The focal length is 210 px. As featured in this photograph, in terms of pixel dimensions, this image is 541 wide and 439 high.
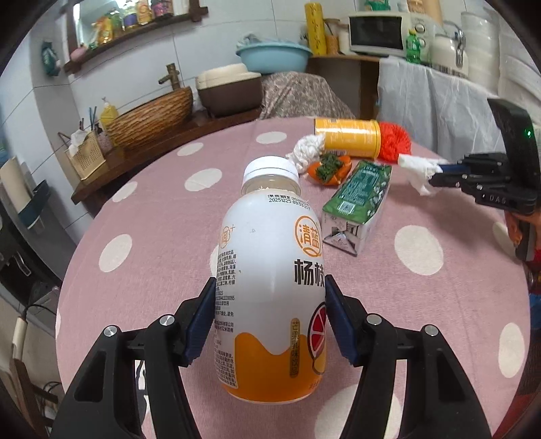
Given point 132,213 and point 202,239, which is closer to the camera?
point 202,239

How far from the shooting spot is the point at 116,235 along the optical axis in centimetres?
26.6

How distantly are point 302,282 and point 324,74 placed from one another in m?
1.442

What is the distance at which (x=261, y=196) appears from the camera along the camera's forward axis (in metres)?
0.106

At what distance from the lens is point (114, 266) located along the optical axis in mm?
220

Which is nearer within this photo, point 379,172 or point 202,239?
point 379,172

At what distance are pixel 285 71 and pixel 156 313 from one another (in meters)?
0.920

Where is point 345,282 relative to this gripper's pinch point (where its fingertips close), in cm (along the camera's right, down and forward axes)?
(6.8, 1.7, 4.7)

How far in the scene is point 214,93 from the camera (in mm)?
564

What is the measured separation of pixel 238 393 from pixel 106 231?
347 mm

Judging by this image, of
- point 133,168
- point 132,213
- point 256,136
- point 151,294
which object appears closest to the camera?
point 151,294

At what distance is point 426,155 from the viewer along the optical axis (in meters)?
0.332

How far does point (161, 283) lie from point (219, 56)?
1148 millimetres

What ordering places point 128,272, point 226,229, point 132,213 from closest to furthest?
point 226,229, point 128,272, point 132,213

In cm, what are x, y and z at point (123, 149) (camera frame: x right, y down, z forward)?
(-61.2, -31.8, 65.4)

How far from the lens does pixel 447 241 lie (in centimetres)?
18.6

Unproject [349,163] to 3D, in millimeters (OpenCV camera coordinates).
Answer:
(115, -92, 279)

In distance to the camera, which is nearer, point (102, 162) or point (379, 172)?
point (379, 172)

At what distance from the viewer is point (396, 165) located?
30.8cm

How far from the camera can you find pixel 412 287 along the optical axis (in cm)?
16.0

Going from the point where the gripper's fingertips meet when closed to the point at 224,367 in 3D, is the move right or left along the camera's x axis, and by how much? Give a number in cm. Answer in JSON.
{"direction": "left", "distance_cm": 2.2}

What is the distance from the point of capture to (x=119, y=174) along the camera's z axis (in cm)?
55.4

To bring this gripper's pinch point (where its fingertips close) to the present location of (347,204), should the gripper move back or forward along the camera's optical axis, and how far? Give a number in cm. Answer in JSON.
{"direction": "forward", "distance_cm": 4.7}

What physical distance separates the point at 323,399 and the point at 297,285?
4.28 inches

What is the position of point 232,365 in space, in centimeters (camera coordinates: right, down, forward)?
(-1.7, 6.2, 7.5)

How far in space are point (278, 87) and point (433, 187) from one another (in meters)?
0.698

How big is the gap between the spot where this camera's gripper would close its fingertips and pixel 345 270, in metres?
0.091
